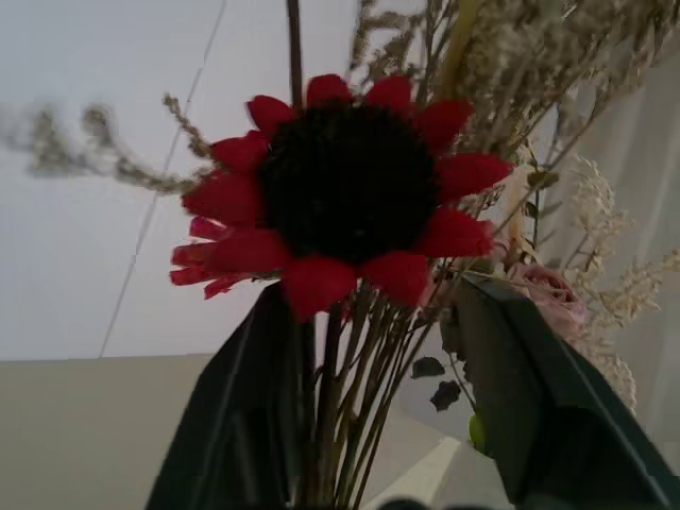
### need distance the spot at pixel (113, 224) to the stems near (351, 424)
Looks like 20.8 in.

### How far into the scene is the stems near (351, 424), counting from the camera?
Its depth is about 5.0 in.

### Say how far the spot at pixel (384, 347) is from the spot at pixel (242, 154).
My estimate is 3.2 in.

### What's the additional depth of the spot at pixel (201, 68) compared with the spot at pixel (104, 103)?
About 3.0 in.

### If you stretched a string from the spot at pixel (228, 64) straight to the spot at pixel (512, 485), how long would it be?
Roughly 24.9 in.

